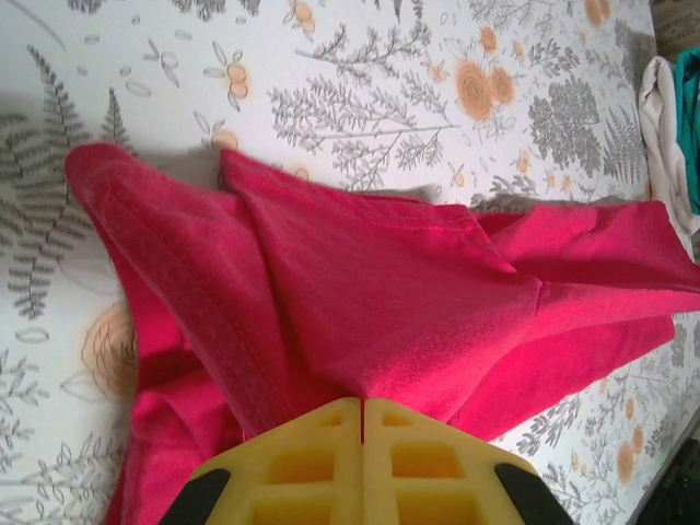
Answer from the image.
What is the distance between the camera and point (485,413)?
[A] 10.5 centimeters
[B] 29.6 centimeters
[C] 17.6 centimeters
B
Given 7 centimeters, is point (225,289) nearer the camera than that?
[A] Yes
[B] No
B
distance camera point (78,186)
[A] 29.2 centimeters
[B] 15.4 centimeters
B
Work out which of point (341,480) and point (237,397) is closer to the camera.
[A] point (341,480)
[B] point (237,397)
A
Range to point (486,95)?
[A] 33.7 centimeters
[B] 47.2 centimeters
A
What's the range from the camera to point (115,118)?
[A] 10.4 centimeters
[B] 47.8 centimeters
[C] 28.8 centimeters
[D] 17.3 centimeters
D
